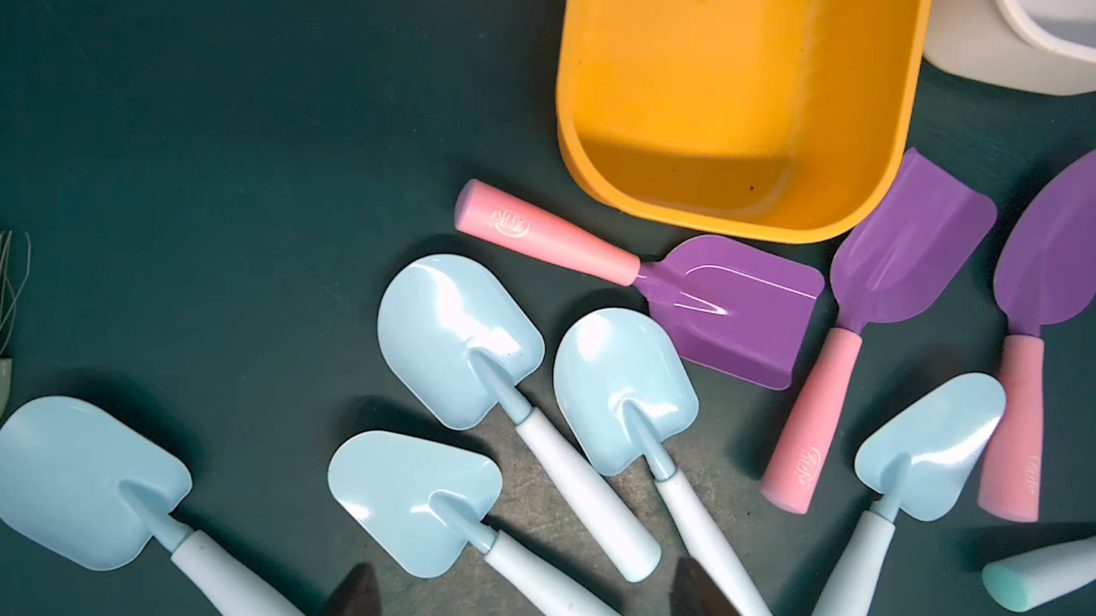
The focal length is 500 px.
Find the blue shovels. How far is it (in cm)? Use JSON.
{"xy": [458, 334], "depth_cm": 26.8}
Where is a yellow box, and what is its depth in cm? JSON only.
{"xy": [746, 228], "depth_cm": 22.6}
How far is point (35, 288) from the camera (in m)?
0.25
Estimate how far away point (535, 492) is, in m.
0.29
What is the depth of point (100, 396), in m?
0.26
